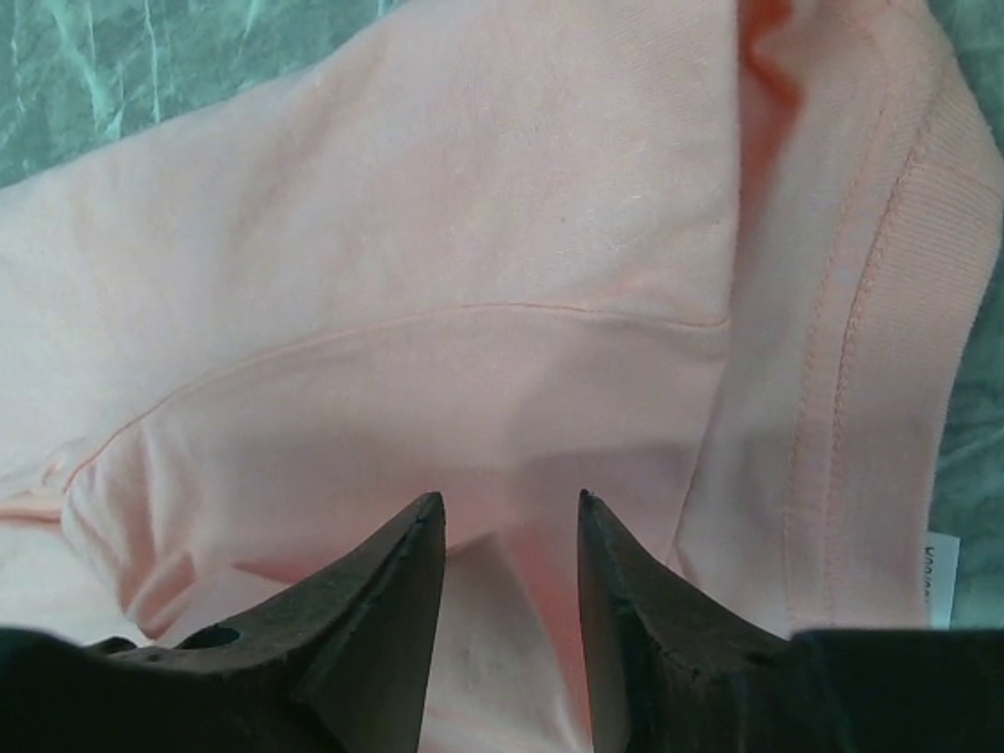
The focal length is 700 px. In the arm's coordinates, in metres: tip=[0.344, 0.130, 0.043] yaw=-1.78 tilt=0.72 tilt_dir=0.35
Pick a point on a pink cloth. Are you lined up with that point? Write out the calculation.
Pink cloth: at (521, 254)
Going straight down, the gripper lands at: (555, 474)
Error right in the image: about -0.005 m
Error up in the image: about 0.052 m
Image right, in the arm's axes = (cos(yaw), sin(yaw)) = (cos(-1.78), sin(-1.78)) = (-0.208, -0.978)
Image up, in the arm's axes = (-sin(yaw), cos(yaw)) = (0.978, -0.208)
Move = error right * image right + error up * image up = -0.005 * (-0.208, -0.978) + 0.052 * (0.978, -0.208) = (0.052, -0.006) m
Target = tip + move = (0.344, 0.130) + (0.052, -0.006) = (0.396, 0.124) m
Distance to move = sqrt(0.052^2 + (-0.006)^2) = 0.052 m
Lined up (within 0.02 m)? 0.052 >= 0.02, so no
